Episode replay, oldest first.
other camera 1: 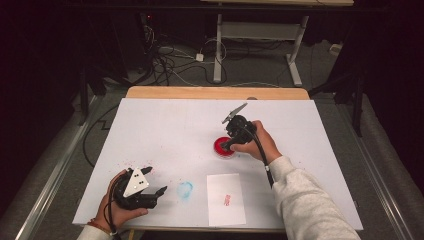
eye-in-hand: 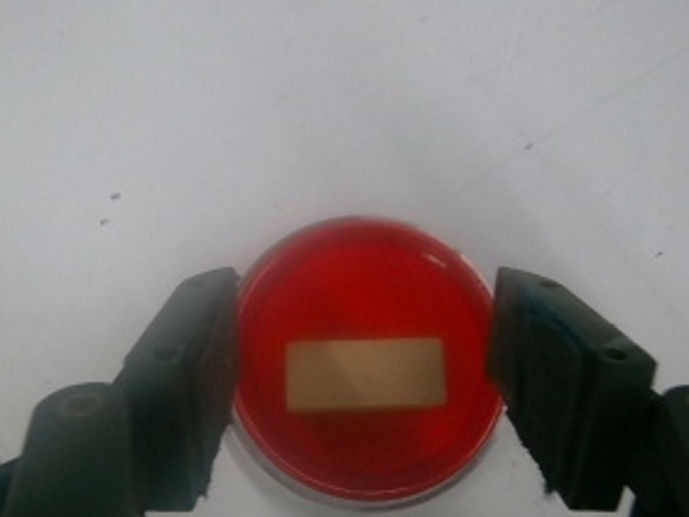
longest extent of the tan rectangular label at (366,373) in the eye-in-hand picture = 3.6 cm.
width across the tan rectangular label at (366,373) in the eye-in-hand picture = 1.6 cm.
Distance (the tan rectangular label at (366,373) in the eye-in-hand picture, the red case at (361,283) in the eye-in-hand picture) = 3.7 cm.
